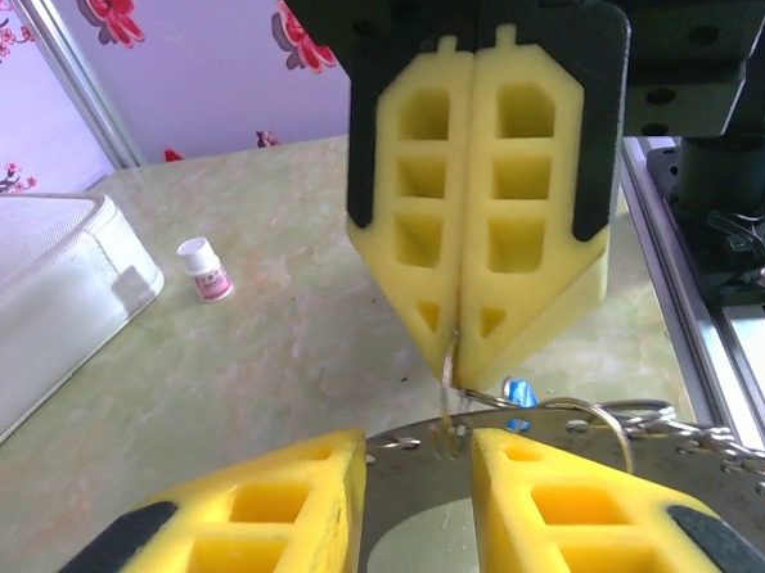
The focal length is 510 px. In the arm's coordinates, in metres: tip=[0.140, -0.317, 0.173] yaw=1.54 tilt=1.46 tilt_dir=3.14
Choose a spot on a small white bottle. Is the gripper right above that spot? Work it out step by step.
Small white bottle: at (203, 267)
Going straight down, the gripper lands: below the picture
Gap right in the picture: about -0.211 m
Gap up in the picture: about 0.271 m
Picture right, in the arm's axes = (cos(yaw), sin(yaw)) = (cos(1.54), sin(1.54)) = (0.031, 1.000)
Picture up, in the arm's axes = (-sin(yaw), cos(yaw)) = (-1.000, 0.031)
Move = gap right * picture right + gap up * picture up = -0.211 * (0.031, 1.000) + 0.271 * (-1.000, 0.031) = (-0.278, -0.203) m
Target = tip + move = (0.140, -0.317) + (-0.278, -0.203) = (-0.138, -0.520) m
Distance to move = sqrt((-0.278)^2 + (-0.203)^2) = 0.344 m
Lined up (within 0.02 m)? 0.344 >= 0.02, so no
